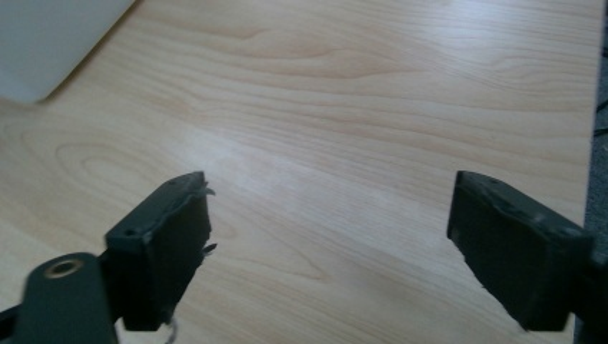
pixel (32, 50) z-depth	7 inches
distant one of pixel (122, 202), pixel (551, 22)	Pixel (551, 22)
pixel (534, 161) camera distance	6 inches
pixel (412, 174)-pixel (255, 65) closer to camera	Pixel (412, 174)
